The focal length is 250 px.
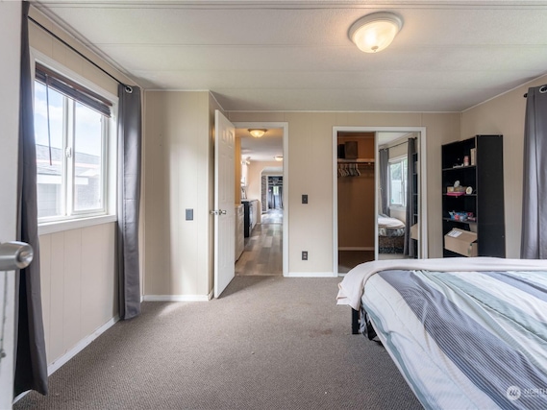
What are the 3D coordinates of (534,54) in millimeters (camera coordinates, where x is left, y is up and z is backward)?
(-2097, 1214, -2033)

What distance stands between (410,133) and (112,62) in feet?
11.9

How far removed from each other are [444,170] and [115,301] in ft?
13.4

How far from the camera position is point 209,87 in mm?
2632

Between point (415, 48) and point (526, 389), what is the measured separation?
2160mm

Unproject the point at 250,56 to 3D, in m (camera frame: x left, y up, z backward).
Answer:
(0.19, 1.22, -2.03)

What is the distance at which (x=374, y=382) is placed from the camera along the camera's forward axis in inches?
59.4

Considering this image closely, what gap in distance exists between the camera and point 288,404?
1353mm

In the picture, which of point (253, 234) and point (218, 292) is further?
point (253, 234)

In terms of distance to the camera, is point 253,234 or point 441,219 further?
point 253,234

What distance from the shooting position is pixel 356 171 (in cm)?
491

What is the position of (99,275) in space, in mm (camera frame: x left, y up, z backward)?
(1410, -566, -1995)

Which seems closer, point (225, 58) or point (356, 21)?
point (356, 21)

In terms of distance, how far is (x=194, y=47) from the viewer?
1.91 metres

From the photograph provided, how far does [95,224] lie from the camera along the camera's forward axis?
1935 millimetres

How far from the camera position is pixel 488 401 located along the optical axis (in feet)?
2.25

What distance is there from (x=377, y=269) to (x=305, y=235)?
5.91 feet

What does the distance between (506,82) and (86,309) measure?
4318 mm

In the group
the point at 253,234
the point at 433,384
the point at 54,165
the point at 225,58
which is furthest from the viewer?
the point at 253,234

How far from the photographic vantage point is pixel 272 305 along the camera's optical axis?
252cm

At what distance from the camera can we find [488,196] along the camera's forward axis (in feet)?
9.20

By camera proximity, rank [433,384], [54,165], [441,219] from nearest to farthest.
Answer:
[433,384]
[54,165]
[441,219]

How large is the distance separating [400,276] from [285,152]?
2.28 m
